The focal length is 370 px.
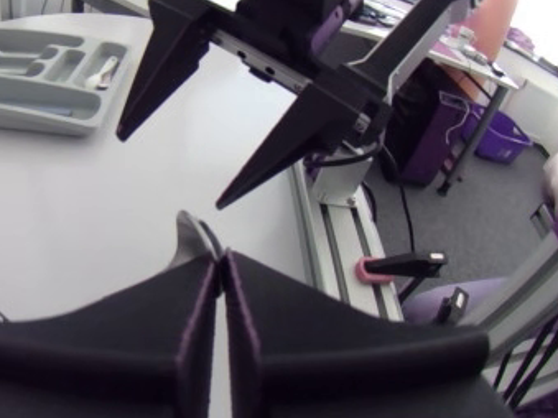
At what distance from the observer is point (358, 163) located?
425 millimetres

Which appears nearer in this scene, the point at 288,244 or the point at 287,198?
the point at 288,244

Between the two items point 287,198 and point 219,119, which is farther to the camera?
point 219,119

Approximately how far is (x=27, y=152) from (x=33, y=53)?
31.9cm

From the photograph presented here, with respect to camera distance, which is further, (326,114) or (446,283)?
(446,283)

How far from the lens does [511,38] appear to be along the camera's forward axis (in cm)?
231.3

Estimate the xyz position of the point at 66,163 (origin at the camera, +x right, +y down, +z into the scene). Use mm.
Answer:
(-265, -54, 412)

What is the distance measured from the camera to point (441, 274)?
154.9 centimetres

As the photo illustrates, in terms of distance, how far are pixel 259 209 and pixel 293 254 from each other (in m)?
0.07

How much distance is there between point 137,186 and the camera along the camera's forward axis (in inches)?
16.69

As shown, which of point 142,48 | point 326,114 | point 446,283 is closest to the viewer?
point 326,114

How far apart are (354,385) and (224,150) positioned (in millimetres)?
496

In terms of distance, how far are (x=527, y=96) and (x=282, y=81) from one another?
3.44m

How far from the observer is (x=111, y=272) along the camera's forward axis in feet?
1.10

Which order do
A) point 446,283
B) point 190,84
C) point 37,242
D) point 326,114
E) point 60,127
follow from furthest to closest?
point 446,283, point 190,84, point 60,127, point 37,242, point 326,114

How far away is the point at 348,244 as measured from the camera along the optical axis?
40.1cm

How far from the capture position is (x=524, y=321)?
0.17m

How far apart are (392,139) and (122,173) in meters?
1.67

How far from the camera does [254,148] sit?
542 mm

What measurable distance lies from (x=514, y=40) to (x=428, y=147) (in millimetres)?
1660

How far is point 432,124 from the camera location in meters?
1.59

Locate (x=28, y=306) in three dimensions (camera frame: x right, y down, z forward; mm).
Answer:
(-224, 97, 279)

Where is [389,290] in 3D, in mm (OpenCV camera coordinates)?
(116, 85, 372)
